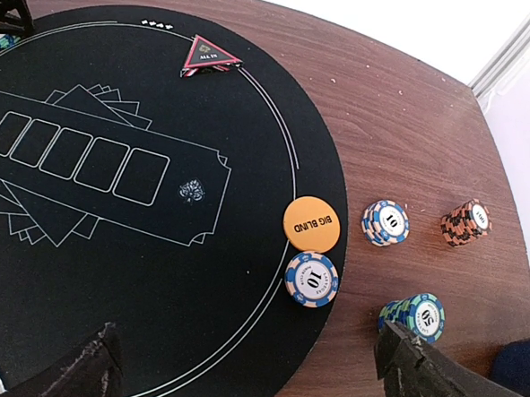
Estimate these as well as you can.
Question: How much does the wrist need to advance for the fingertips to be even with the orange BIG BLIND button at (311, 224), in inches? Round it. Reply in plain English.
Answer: The along-axis distance from the fingertips to the orange BIG BLIND button at (311, 224) works out to 6 in.

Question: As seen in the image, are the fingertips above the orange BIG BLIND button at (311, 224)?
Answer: No.

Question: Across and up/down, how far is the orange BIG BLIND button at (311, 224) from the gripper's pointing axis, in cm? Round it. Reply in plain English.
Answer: The alignment correction needed for the orange BIG BLIND button at (311, 224) in the tool frame is 5 cm to the right and 4 cm down.

